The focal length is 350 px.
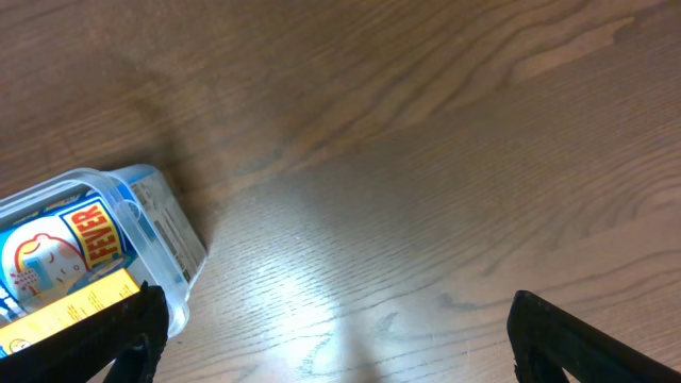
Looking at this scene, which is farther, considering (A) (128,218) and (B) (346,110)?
(B) (346,110)

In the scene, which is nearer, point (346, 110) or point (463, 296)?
point (346, 110)

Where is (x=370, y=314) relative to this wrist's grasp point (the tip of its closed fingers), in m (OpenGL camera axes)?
(0.036, -0.097, -0.271)

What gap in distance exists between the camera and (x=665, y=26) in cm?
31.4

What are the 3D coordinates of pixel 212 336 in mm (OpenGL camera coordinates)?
(-131, -154, -360)

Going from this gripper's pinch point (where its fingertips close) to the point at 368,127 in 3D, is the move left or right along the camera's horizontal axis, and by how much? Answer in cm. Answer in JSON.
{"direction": "right", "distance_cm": 2.9}

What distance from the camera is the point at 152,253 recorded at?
256 millimetres

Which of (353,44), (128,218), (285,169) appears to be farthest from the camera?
(285,169)

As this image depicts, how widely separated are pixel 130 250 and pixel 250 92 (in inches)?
6.50

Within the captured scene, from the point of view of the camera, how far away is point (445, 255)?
1.165ft

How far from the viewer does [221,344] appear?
0.363 meters

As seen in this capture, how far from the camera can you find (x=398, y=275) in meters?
0.357

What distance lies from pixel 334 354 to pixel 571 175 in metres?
0.309

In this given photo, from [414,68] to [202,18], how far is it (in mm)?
187

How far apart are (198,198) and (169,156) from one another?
45mm

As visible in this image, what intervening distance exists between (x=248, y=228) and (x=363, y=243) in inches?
4.48

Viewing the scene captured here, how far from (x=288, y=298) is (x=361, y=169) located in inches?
5.98

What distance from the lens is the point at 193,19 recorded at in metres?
0.288

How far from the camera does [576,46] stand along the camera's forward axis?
0.313 metres

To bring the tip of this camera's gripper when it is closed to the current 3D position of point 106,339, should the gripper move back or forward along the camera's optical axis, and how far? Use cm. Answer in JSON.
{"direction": "back", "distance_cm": 2.3}

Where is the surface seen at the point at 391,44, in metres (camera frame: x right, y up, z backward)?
(0.047, 0.128, -0.302)

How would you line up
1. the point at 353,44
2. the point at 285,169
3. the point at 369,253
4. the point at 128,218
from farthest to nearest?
the point at 369,253, the point at 285,169, the point at 353,44, the point at 128,218

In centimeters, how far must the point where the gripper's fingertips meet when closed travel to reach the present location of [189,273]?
23.6

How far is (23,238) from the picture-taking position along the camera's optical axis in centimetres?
26.5

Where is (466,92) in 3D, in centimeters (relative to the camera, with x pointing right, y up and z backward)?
(11.9, 9.0, -31.6)

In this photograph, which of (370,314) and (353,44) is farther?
(370,314)

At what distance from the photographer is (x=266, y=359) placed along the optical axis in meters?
0.371
